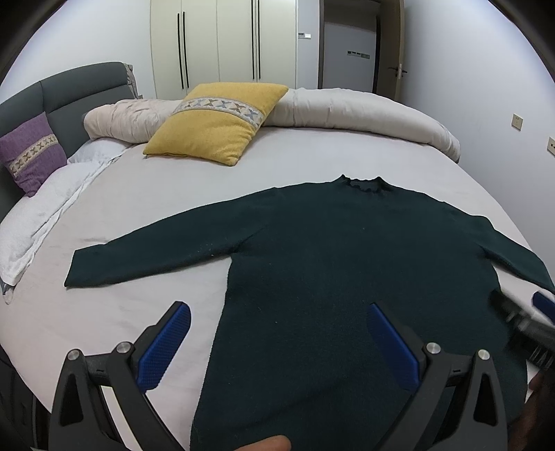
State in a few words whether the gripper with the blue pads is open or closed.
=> It is open.
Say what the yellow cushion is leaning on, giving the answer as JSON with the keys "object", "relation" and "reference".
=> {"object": "yellow cushion", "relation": "leaning on", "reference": "rolled bedding"}
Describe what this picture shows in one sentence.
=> A black gripper with blue pads reaches over a bed where a dark long-sleeved garment is spread out, with cushions and bunched bedding around it and a wardrobe and doorway behind.
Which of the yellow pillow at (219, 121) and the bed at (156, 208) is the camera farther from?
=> yellow pillow
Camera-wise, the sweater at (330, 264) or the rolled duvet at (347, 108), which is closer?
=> sweater
